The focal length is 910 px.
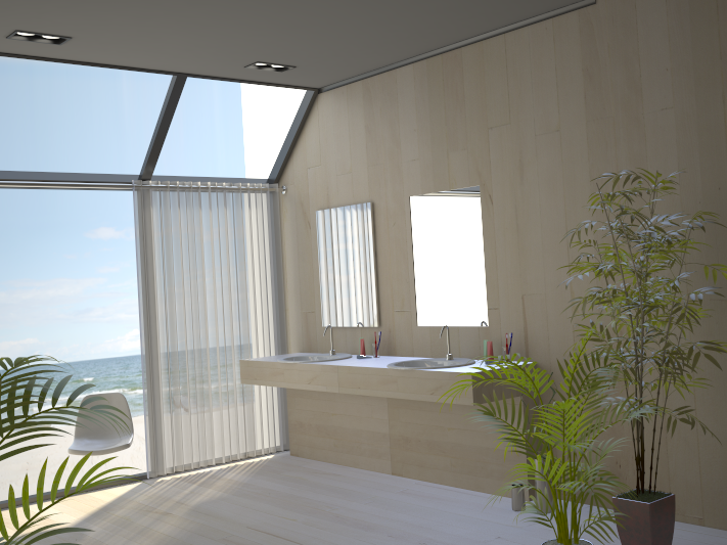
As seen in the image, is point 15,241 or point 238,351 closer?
point 238,351

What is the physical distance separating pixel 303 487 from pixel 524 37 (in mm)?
3133

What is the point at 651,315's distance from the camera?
4.60 meters

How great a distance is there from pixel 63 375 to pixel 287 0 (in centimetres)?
1280

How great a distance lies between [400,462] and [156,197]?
8.27ft

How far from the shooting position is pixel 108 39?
16.9 feet

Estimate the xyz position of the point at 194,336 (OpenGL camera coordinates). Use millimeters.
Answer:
(-1224, -466, -6670)

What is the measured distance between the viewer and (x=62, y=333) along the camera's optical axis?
52.6 feet

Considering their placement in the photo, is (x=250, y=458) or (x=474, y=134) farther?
(x=250, y=458)

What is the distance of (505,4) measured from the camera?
484 centimetres

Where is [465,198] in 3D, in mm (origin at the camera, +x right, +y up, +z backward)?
(639, 460, -5613)

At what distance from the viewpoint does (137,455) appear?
1647cm

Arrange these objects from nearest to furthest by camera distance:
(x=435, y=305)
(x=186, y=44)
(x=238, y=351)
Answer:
(x=186, y=44) < (x=435, y=305) < (x=238, y=351)

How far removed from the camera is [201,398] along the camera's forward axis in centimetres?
664

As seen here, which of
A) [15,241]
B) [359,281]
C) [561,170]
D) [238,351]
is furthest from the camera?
[15,241]

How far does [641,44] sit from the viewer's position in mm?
4569

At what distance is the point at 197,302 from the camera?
664 cm

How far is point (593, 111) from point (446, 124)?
115cm

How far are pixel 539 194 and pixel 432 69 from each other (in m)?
1.23

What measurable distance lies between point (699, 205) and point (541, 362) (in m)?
1.34

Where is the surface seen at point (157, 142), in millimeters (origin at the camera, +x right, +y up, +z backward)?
(-1432, 909, -6376)

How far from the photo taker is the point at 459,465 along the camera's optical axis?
5.56m

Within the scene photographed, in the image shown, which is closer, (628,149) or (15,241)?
(628,149)
